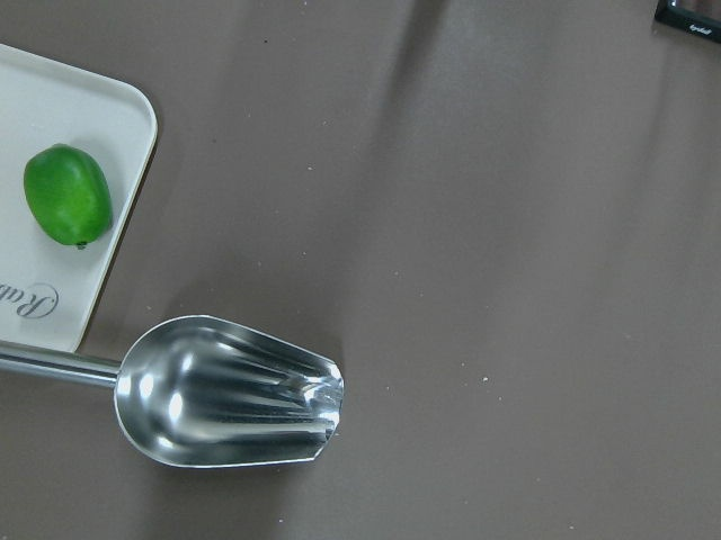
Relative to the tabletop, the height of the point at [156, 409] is thirty-nine millimetres.
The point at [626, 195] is zero millimetres above the tabletop.
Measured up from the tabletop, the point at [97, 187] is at thirty-four millimetres.
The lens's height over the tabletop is three hundred eighty-four millimetres.
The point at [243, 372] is twenty-three millimetres above the tabletop.
